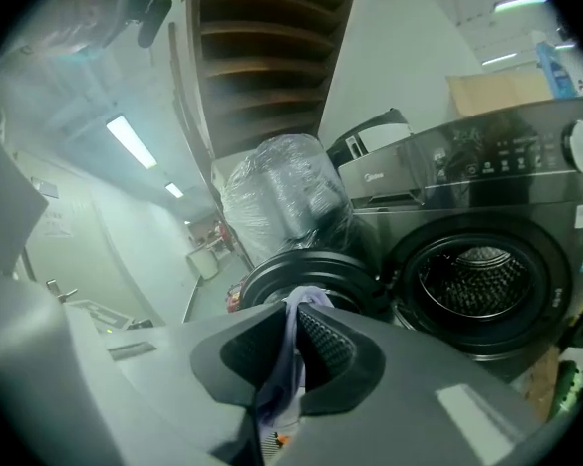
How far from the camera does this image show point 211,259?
3.052 m

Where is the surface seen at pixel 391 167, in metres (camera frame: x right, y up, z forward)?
(0.194, 0.128, 0.245)

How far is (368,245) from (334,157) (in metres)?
0.895

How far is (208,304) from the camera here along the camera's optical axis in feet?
6.179

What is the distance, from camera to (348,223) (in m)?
0.706

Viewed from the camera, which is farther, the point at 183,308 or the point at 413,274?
the point at 183,308

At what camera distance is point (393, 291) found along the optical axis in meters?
0.383

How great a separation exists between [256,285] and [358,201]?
35.8 cm

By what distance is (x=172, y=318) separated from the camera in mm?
1333

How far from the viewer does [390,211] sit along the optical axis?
29.4 cm

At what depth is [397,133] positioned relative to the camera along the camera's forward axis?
0.688 metres

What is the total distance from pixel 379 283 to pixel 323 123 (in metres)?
1.704

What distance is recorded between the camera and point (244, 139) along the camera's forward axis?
110.1 cm

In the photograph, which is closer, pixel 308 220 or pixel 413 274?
pixel 413 274

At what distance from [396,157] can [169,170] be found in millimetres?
3331

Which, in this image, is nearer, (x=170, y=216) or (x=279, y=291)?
(x=279, y=291)

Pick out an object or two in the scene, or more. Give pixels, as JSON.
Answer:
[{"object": "washing machine", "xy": [496, 193]}]

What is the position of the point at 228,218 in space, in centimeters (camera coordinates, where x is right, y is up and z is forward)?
(-37.7, 8.6, 86.0)
